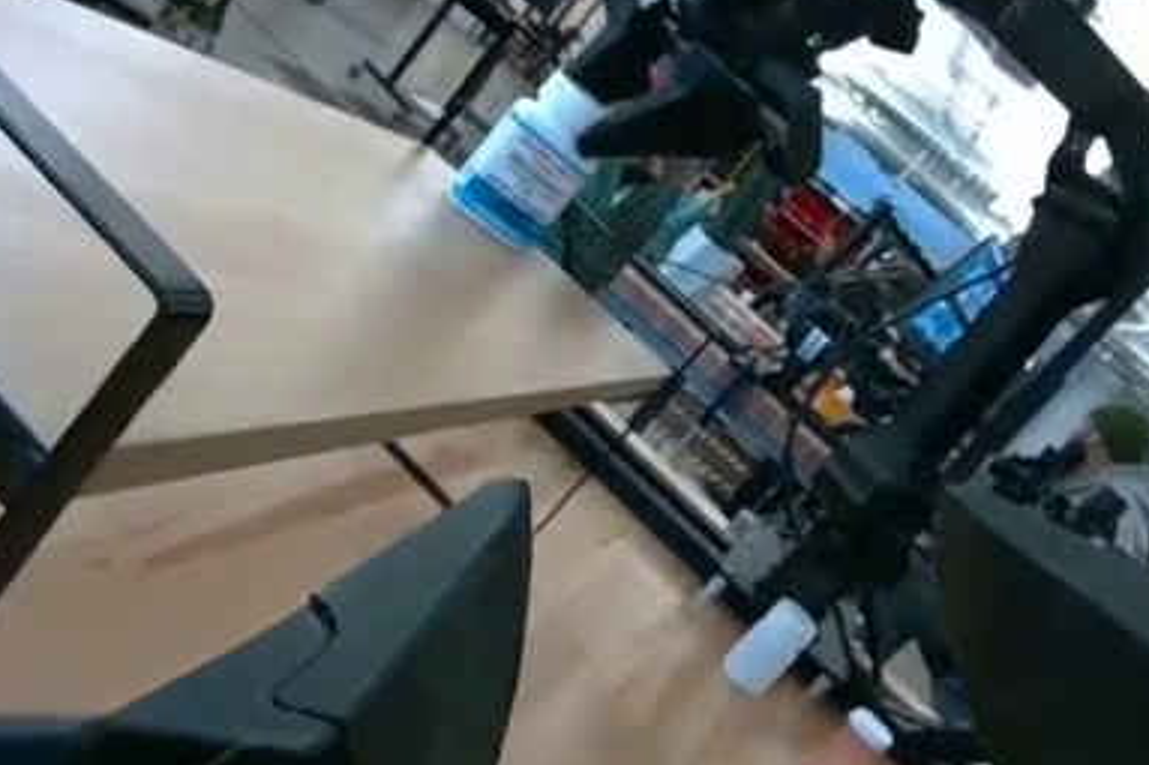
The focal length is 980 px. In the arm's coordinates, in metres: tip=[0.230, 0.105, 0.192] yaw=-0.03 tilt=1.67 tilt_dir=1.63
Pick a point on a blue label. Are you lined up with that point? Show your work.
Blue label: at (514, 172)
Where the gripper would land if lowered vertically: below the image
Gap right in the image: about -0.087 m
Gap up in the image: about 0.397 m
Image right, in the arm's axes = (cos(yaw), sin(yaw)) = (cos(-0.03), sin(-0.03)) = (1.000, -0.030)
Image up, in the arm's axes = (-sin(yaw), cos(yaw)) = (0.030, 1.000)
Move = gap right * image right + gap up * image up = -0.087 * (1.000, -0.030) + 0.397 * (0.030, 1.000) = (-0.075, 0.400) m
Goal = tip + move = (0.230, 0.105) + (-0.075, 0.400) = (0.155, 0.505) m
Length of the move = sqrt((-0.075)^2 + 0.400^2) = 0.407 m
Lined up (within 0.02 m)? 0.407 >= 0.02, so no
